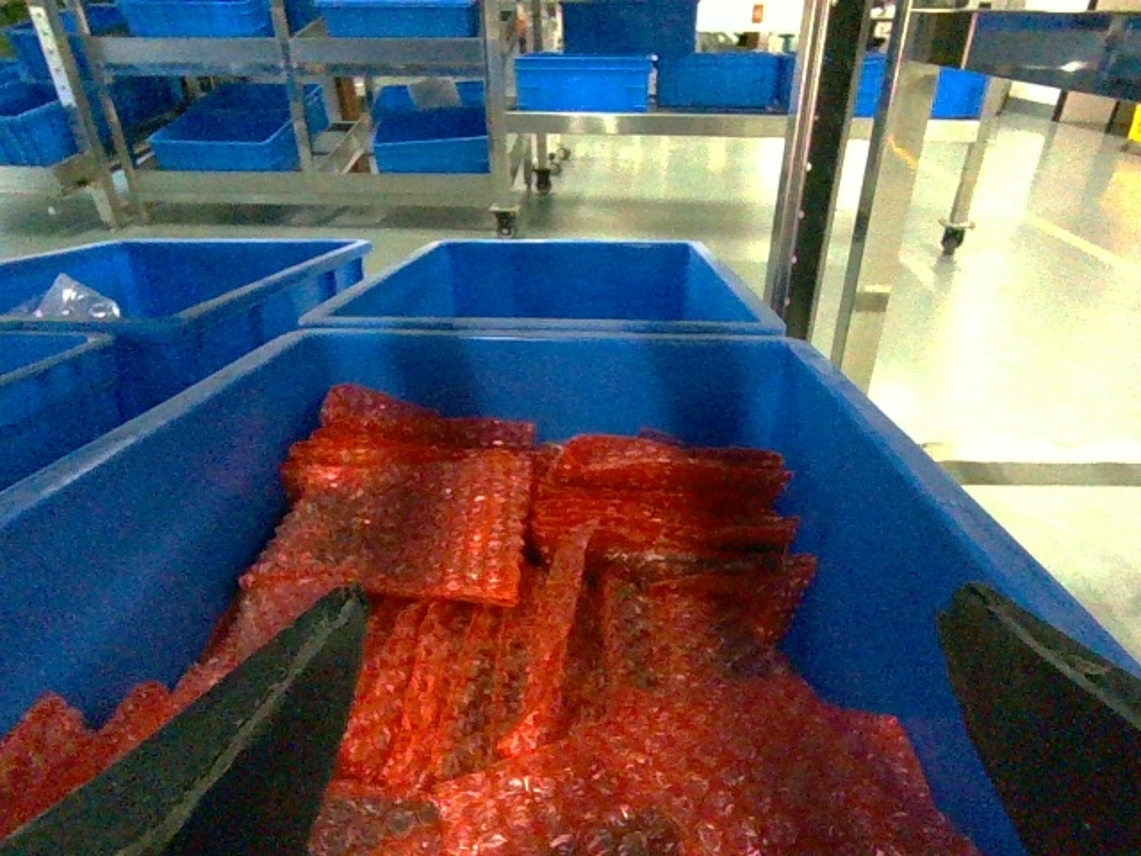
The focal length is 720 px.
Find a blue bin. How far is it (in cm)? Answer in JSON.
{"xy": [485, 268], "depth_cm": 92.0}
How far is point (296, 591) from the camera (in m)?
0.33
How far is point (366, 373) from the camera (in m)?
0.49
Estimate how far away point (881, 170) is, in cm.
67.3
